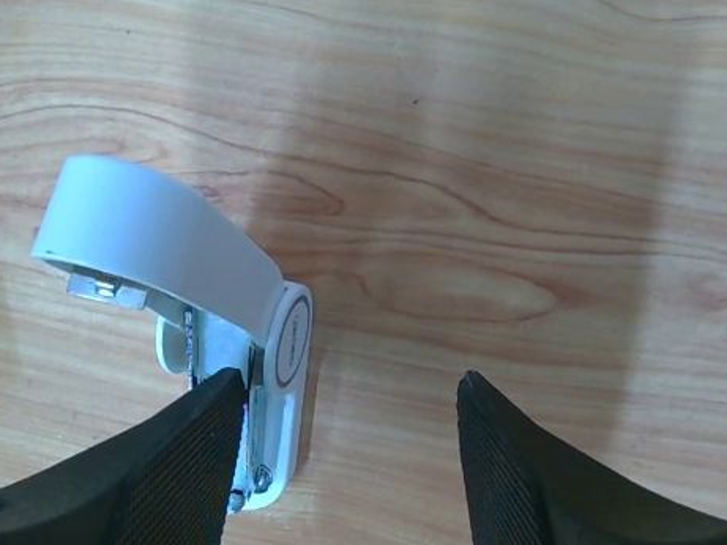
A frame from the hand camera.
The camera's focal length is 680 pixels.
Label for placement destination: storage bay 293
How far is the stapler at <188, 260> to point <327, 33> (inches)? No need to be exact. 3 inches.
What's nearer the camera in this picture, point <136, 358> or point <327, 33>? Point <327, 33>.
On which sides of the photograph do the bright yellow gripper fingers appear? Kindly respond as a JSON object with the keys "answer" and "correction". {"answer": "They enter from the lower left and lower right.", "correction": "The gripper fingers are black, not bright yellow."}
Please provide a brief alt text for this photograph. Open white stapler on a wood-grain surface
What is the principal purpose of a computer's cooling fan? It moves air through the computer to carry heat away from its components.
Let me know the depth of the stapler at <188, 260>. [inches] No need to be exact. 4 inches.
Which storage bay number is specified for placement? Bay 293
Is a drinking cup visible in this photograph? No, there is none.
